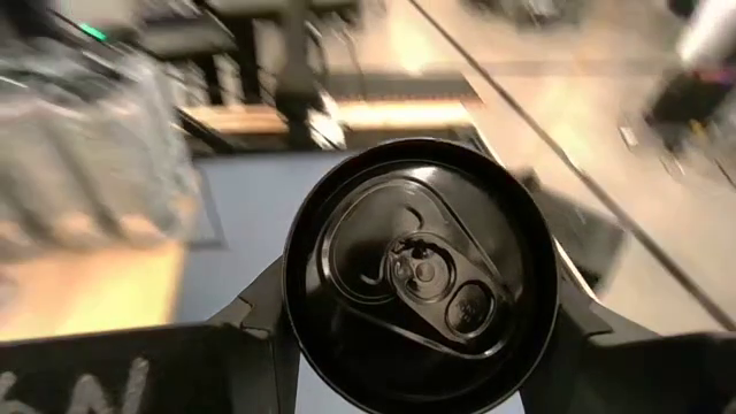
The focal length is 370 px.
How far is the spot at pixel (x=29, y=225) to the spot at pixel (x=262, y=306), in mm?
365 millimetres
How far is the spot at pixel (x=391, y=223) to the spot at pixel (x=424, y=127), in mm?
802 millimetres
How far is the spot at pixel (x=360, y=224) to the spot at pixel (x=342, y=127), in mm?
768 millimetres
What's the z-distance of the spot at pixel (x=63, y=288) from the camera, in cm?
31.3 centimetres
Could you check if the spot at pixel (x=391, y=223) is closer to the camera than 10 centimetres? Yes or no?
Yes
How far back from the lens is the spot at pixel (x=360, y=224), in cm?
8.6 centimetres
